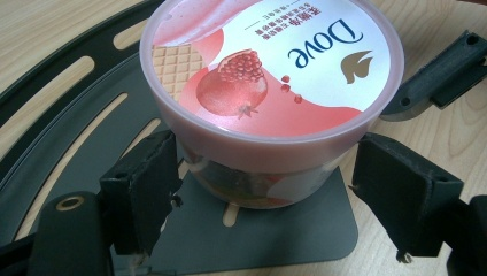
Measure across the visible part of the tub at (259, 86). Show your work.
Actual span ≈ 6.7 cm
Edges: (157, 104), (387, 104)
Span in pixels = 387 - 157 = 230 px
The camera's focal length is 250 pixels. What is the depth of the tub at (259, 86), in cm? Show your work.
Depth = focal length · actual span / span in pixels = 250 · 6.7 / 230 = 7.3 cm
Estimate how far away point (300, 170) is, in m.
0.08
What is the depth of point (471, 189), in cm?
14.6
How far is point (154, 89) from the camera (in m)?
0.07
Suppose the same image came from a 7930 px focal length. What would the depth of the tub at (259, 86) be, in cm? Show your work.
Depth = focal length · actual span / span in pixels = 7930 · 6.7 / 230 = 231.0 cm
